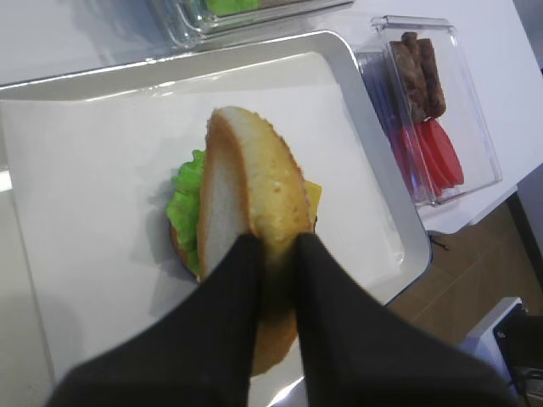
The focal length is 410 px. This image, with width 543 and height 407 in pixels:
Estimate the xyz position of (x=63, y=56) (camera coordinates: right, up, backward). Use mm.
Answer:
(-142, 87, -284)

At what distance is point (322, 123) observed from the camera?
40.4 cm

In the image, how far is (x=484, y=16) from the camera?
62.3 centimetres

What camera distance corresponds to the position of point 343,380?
52 mm

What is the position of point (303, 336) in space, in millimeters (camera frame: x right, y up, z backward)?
(8, -37, -104)

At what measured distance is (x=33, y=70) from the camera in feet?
0.893

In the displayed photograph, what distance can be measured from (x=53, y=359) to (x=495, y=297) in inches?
73.79

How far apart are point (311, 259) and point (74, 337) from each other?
0.704 ft

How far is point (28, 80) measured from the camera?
0.250 metres

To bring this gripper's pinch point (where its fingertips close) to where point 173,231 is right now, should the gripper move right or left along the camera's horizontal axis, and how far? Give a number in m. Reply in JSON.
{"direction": "left", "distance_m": 0.068}

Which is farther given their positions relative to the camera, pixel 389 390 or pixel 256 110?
pixel 256 110

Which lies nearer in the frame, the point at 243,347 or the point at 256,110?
the point at 243,347

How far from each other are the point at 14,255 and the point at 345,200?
0.271 metres

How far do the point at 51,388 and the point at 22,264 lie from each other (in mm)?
74

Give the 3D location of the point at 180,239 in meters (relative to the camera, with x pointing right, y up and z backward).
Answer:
(-0.061, -0.036, -0.273)

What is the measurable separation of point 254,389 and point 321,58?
0.306m

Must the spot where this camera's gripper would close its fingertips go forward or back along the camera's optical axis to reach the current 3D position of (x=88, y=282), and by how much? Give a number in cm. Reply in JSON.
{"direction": "forward", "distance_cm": 14.3}

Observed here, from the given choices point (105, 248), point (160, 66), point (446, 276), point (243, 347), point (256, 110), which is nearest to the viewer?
point (243, 347)

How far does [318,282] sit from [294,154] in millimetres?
293

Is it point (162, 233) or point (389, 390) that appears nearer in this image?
point (389, 390)

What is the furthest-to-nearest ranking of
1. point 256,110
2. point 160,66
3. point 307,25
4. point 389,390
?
point 307,25 > point 256,110 > point 160,66 > point 389,390

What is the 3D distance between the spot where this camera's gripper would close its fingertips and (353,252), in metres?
0.282

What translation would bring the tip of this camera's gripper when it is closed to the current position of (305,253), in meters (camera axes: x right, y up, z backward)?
(0.007, 0.011, 0.018)

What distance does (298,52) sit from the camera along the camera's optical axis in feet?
1.309

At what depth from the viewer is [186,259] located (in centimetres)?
27.9

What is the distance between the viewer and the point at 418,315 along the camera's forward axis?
1485 mm

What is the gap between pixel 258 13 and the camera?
0.310 metres
